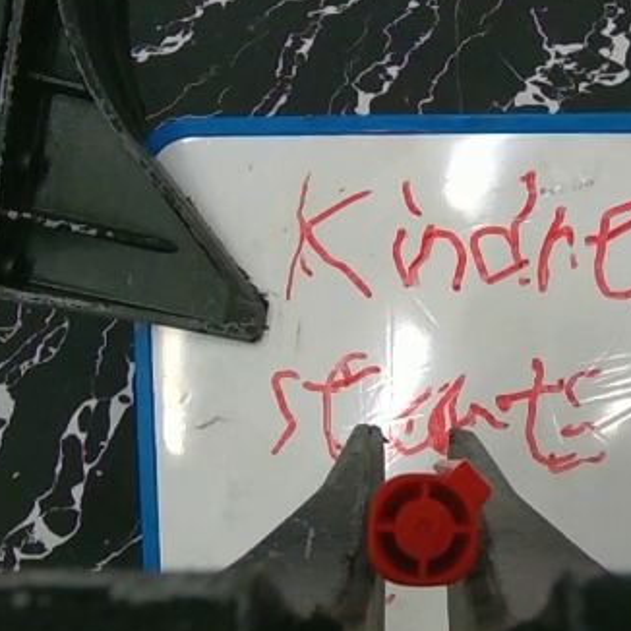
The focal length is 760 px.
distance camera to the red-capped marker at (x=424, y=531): 0.09 metres
